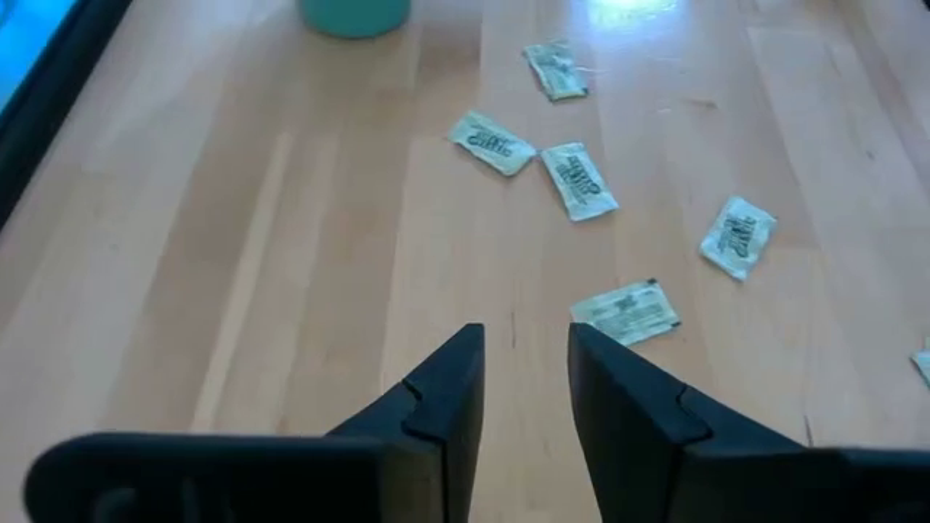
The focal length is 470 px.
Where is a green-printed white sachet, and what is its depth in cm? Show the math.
Position in the image: (504, 151)
Endpoints: (459, 122), (525, 165)
Span in the image = √((525 − 459)² + (165 − 122)²) = 79 px
True span ≈ 6.0 cm
Depth = focal length × true span / span in the image = 470 × 6.0 / 79 = 35.7 cm
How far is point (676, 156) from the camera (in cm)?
34.3
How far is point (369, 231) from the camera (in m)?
0.299
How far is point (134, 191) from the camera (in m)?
0.303
